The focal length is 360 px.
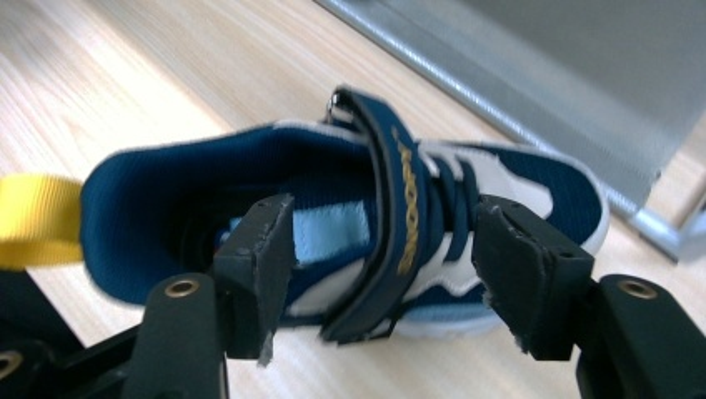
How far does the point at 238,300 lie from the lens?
7.0 centimetres

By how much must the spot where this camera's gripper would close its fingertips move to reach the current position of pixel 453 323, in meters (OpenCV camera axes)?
(0.038, 0.051, 0.055)

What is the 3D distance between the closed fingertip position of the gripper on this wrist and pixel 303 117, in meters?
0.131

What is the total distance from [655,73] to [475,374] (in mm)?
215

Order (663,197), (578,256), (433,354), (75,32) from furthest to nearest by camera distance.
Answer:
(75,32)
(663,197)
(433,354)
(578,256)

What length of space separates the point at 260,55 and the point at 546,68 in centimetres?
18.5

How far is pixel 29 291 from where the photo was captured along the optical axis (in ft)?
0.651

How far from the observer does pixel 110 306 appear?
191mm

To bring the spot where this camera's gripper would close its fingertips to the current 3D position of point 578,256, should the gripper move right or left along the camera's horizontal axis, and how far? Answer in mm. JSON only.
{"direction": "right", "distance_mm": 34}

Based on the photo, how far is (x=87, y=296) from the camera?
19.3 cm

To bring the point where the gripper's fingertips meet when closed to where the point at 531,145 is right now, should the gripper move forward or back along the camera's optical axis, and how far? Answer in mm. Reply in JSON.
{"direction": "forward", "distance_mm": 98}

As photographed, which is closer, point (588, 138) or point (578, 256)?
point (578, 256)

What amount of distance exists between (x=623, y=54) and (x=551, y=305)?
0.780 feet

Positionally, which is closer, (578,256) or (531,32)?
(578,256)

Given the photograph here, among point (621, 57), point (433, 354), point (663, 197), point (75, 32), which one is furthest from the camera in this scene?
point (75, 32)

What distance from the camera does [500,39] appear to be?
9.26 inches

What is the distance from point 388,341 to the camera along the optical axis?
0.183 m

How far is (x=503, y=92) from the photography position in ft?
0.730

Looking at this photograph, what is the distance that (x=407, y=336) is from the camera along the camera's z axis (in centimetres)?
18.2

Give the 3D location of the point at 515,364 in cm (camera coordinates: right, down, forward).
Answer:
(8.1, 8.3, 17.9)

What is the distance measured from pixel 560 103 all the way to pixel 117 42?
29.4cm

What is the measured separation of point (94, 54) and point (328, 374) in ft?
0.840

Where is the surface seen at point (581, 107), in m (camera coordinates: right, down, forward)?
(0.140, -0.056, 0.219)

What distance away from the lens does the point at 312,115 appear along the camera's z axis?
0.224 m

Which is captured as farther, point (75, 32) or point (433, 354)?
point (75, 32)

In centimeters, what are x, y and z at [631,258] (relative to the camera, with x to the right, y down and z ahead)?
(15.1, 3.2, 19.4)

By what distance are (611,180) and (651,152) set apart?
0.034 m
